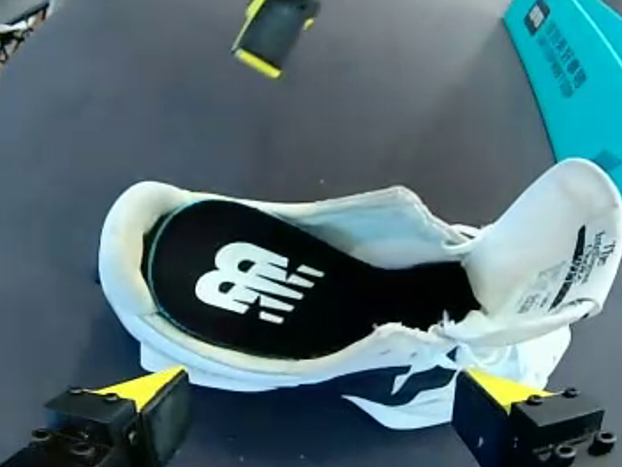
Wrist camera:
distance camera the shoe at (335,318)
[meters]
Approximately 0.159 m.
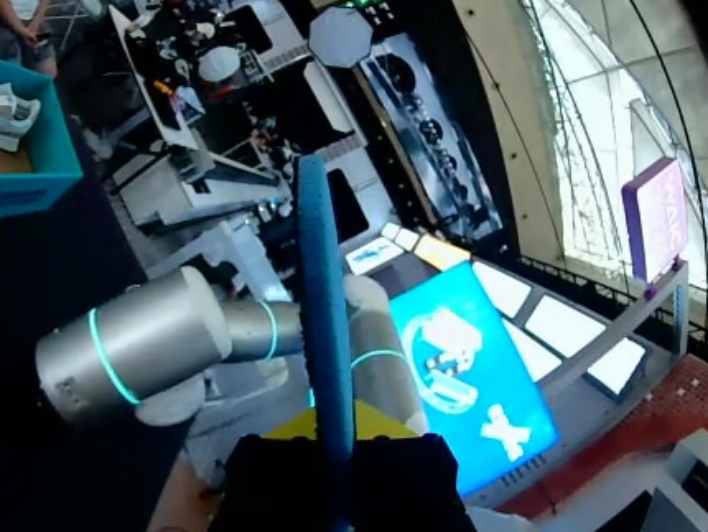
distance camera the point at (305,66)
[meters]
Approximately 6.047 m.
